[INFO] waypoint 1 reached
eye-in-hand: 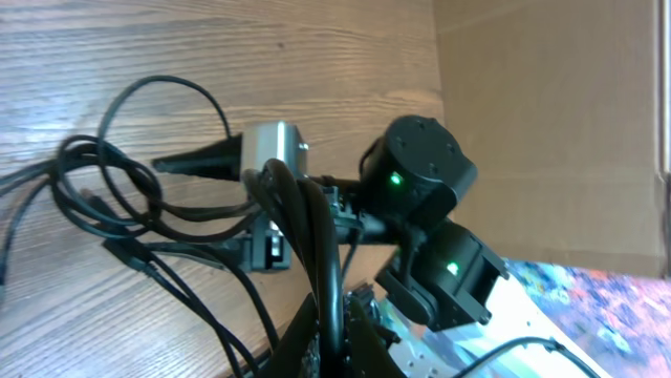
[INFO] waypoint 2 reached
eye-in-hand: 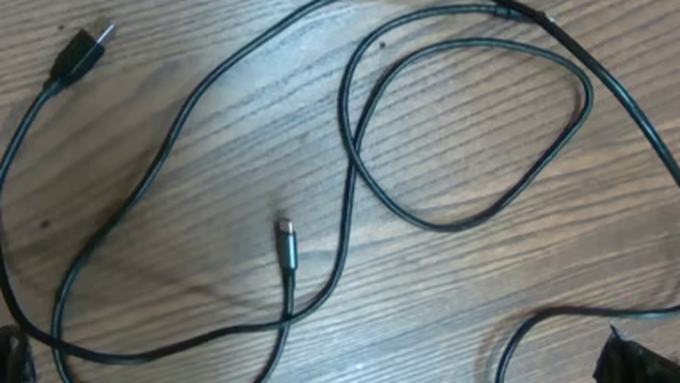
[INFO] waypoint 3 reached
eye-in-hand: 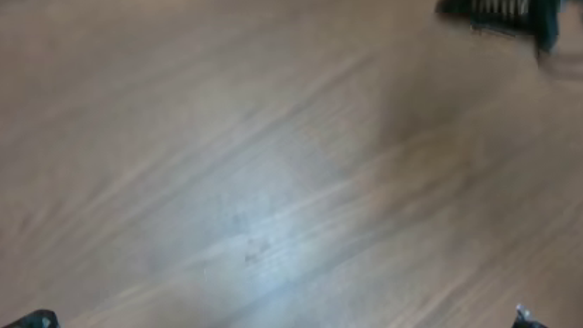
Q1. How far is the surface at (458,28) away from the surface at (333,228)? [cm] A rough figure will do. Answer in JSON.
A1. {"value_cm": 33}

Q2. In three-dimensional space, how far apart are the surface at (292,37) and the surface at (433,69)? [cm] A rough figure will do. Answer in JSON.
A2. {"value_cm": 18}

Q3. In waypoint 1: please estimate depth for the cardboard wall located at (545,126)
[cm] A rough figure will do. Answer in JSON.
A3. {"value_cm": 75}

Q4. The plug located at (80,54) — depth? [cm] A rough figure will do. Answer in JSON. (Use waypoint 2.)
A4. {"value_cm": 29}

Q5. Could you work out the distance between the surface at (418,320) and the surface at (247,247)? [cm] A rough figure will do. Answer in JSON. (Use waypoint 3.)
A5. {"value_cm": 20}

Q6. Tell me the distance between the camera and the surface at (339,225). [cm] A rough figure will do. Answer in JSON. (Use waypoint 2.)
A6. {"value_cm": 34}

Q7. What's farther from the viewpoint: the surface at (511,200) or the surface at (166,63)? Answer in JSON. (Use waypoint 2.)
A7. {"value": "surface at (511,200)"}

